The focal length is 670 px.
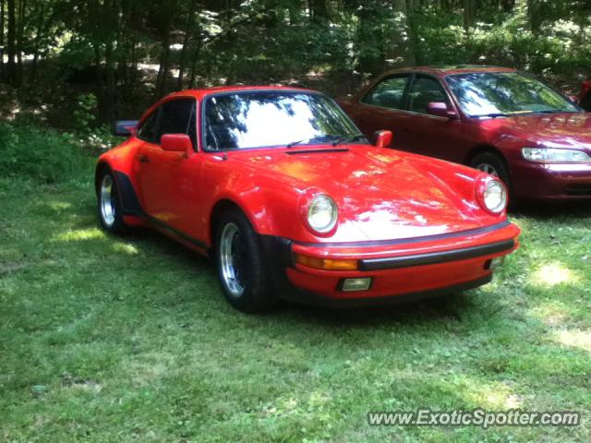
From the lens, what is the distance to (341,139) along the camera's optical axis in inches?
203

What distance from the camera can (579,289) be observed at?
15.1 feet

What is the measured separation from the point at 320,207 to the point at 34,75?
482 inches

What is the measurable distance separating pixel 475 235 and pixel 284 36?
33.6 ft

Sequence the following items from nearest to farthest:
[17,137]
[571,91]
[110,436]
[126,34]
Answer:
[110,436] < [17,137] < [126,34] < [571,91]

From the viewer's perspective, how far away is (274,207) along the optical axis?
396 cm

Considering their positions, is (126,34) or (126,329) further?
(126,34)

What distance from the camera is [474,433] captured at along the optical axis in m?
2.86

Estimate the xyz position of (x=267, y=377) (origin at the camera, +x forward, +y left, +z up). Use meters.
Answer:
(3.41, 0.14, -0.80)

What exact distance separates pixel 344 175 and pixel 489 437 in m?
2.01

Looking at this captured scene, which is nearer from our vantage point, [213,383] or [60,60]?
[213,383]

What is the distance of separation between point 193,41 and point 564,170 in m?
9.03

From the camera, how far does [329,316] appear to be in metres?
4.26

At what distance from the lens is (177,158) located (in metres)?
5.10

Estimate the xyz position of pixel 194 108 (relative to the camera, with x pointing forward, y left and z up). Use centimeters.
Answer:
(518, 78, 88)

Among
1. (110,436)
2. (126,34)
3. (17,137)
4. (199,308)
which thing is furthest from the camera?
(126,34)

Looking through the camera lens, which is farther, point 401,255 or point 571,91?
point 571,91

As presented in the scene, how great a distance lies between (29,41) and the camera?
13.0 meters

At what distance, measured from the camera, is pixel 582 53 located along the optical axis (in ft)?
54.1

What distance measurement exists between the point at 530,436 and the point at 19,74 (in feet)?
45.3

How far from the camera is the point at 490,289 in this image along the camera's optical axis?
4.71 metres

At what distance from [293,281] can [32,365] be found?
1.49 metres

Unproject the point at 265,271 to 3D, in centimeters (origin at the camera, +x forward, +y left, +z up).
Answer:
(404, 18, -31)
